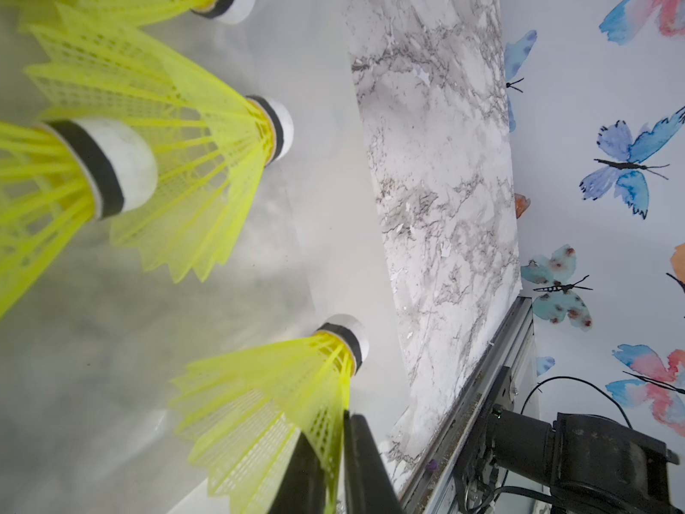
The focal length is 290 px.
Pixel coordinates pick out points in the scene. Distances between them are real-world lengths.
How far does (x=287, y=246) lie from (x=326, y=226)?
0.100ft

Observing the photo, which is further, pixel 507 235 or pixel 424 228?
pixel 507 235

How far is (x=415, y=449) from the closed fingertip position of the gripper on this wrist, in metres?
0.201

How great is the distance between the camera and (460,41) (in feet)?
1.085

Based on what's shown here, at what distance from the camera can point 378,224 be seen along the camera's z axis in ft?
0.702

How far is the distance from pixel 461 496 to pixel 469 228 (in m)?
0.274

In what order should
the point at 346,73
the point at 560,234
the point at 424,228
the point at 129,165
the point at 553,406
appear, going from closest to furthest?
the point at 129,165, the point at 346,73, the point at 424,228, the point at 560,234, the point at 553,406

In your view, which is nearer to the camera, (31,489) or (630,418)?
(31,489)

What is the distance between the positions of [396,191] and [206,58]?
15.3 cm

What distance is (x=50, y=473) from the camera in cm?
8.5

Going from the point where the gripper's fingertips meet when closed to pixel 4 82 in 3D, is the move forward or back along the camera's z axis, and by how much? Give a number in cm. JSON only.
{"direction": "back", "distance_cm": 1.7}

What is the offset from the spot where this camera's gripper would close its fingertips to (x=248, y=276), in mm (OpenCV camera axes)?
(-42, -43, 40)

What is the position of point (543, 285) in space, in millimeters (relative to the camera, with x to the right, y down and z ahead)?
(384, 51, 565)

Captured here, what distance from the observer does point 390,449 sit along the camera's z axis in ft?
0.737

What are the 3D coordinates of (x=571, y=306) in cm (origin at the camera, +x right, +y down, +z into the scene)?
(42.1, 8.6, 54.5)

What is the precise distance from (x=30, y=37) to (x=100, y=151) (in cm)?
5.3

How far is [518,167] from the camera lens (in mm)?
539

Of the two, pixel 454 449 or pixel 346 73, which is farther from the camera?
pixel 454 449

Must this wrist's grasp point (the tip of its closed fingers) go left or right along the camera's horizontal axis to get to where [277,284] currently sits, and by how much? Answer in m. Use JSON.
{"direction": "left", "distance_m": 0.030}

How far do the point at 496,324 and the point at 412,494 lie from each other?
265mm

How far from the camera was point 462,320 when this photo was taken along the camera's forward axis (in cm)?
33.4

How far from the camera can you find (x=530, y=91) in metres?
0.502

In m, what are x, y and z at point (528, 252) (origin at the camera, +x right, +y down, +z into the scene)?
(0.355, -0.007, 0.567)

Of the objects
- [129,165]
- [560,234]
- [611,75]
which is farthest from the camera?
[560,234]

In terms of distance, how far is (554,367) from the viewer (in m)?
0.591

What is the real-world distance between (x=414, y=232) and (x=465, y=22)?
262mm

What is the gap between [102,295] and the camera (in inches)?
3.74
